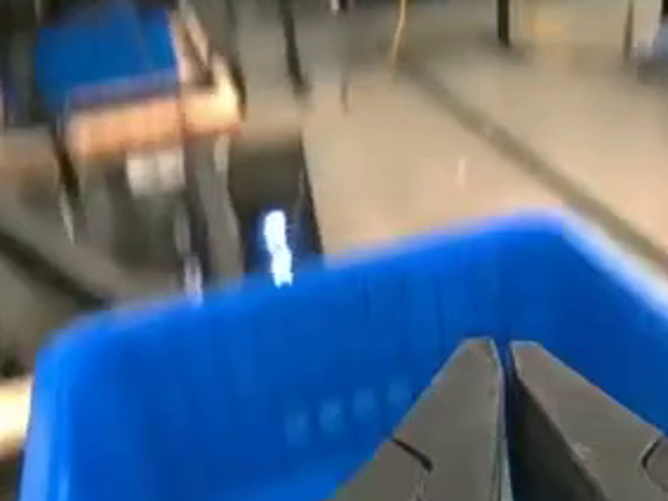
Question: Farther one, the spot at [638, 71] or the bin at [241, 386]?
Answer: spot at [638, 71]

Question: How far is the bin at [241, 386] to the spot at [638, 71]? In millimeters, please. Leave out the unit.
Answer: 3933

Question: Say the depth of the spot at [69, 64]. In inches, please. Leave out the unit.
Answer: 72.2

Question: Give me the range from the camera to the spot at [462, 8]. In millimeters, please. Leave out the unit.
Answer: 5000

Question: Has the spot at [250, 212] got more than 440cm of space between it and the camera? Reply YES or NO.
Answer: NO

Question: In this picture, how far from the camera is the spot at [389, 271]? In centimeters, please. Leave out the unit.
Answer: 64.3

